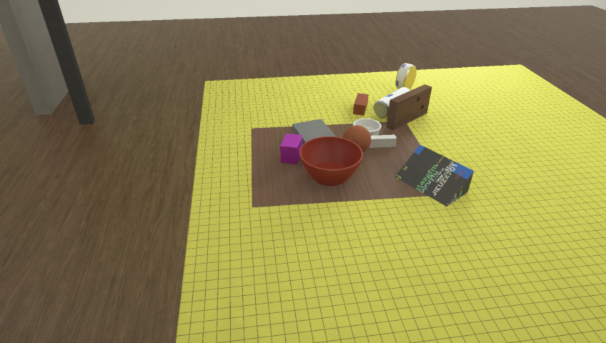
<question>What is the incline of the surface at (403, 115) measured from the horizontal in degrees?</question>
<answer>About 90°.</answer>
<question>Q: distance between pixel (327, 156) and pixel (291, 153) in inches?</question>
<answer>About 3.5 in.</answer>
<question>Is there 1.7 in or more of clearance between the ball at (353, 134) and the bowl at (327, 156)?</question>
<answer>No.</answer>
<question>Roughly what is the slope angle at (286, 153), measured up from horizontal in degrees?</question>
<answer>About 90°.</answer>
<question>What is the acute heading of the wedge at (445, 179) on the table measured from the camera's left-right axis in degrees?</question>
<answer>About 50°.</answer>
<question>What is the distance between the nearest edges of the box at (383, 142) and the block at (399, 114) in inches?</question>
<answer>About 2.7 in.</answer>
